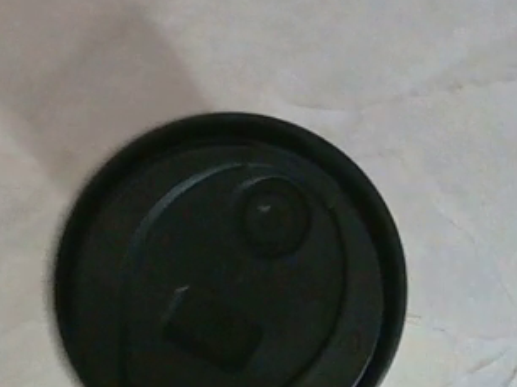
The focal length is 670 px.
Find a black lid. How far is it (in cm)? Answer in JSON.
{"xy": [234, 283], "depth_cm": 14.9}
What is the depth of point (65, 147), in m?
0.273
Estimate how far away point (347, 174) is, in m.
0.154
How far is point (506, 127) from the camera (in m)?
0.265
